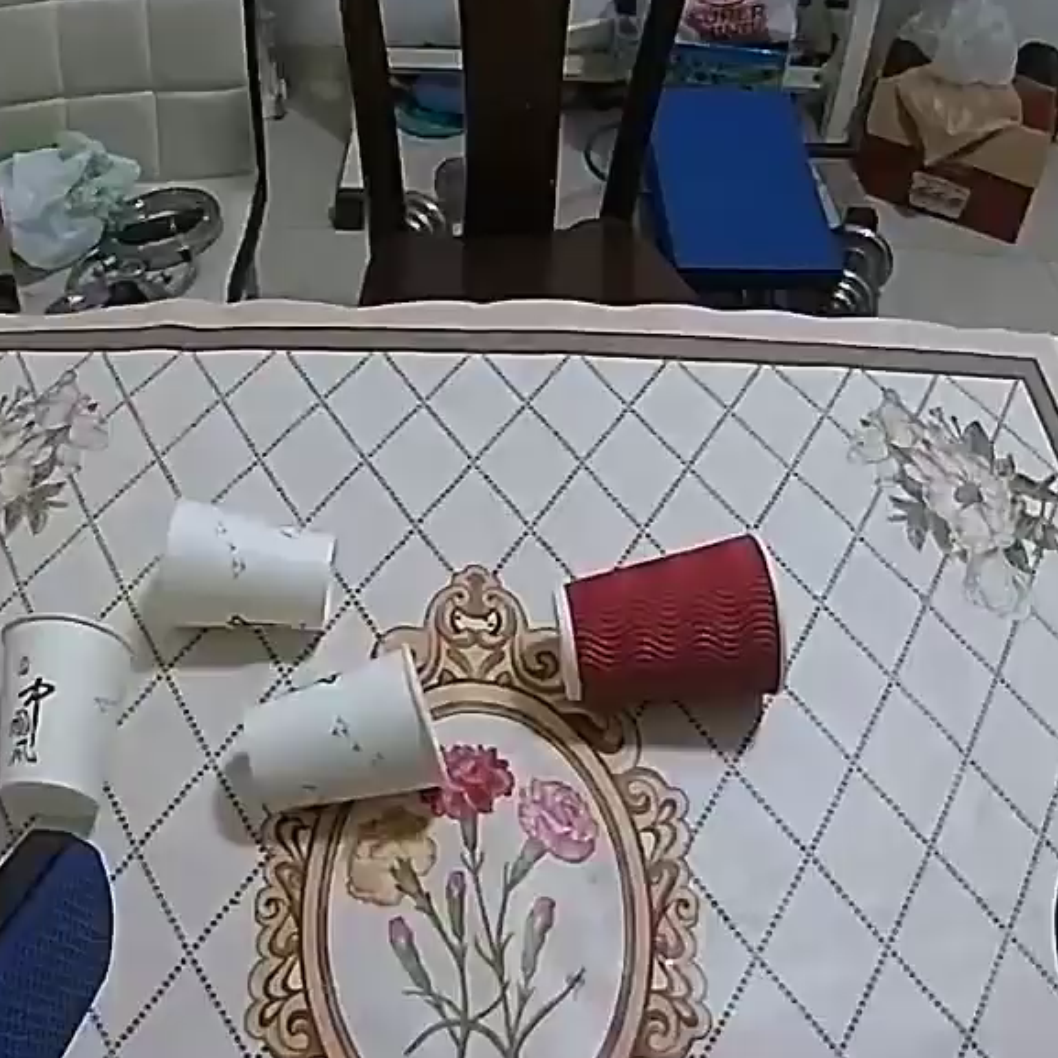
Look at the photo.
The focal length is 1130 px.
With col = int(2 * x / width), which index would the red corrugated cup get, column 0 or column 1?
A. column 0
B. column 1
B
For someone standing behind the camera and looking the same way, is the red corrugated cup to their left or right?
A. left
B. right
B
